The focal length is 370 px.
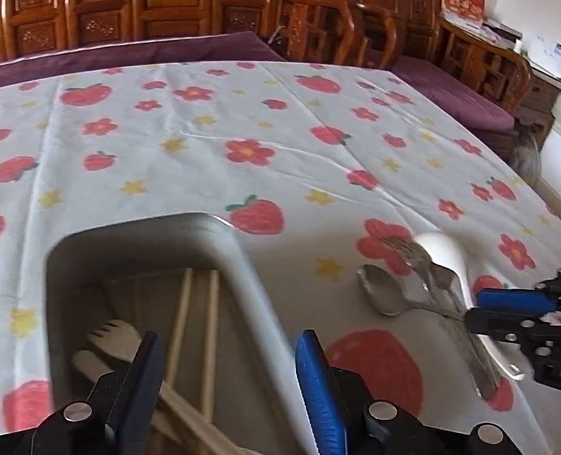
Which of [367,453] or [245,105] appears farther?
[245,105]

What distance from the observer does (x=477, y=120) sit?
1.036 meters

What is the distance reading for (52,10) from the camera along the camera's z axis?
88.7 centimetres

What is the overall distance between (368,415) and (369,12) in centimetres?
101.9

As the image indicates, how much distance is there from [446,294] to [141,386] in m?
0.290

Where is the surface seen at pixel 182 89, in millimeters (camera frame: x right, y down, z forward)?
(-140, -208, 517)

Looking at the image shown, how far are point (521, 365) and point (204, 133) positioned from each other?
415 millimetres

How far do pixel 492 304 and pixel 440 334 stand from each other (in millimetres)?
62

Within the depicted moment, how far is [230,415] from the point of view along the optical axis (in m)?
0.200

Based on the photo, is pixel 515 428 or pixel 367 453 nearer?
pixel 367 453

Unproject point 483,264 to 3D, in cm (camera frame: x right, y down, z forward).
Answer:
(21.4, 3.5, 34.9)

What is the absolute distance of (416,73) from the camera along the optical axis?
3.883 ft

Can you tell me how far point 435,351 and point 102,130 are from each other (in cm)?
42.2

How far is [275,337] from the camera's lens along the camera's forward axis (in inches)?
7.72

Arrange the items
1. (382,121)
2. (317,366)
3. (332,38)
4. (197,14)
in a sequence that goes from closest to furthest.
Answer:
(317,366), (382,121), (332,38), (197,14)

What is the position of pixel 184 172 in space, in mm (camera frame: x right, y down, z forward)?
(-95, -56, 364)

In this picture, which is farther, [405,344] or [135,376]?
[405,344]

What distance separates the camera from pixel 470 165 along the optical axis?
510mm

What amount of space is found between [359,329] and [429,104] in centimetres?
57.5

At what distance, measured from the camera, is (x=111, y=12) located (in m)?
0.981

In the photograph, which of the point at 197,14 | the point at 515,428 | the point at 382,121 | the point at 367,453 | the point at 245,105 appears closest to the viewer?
the point at 367,453

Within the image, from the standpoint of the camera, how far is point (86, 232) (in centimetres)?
21.3

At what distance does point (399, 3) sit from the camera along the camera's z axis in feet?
4.369
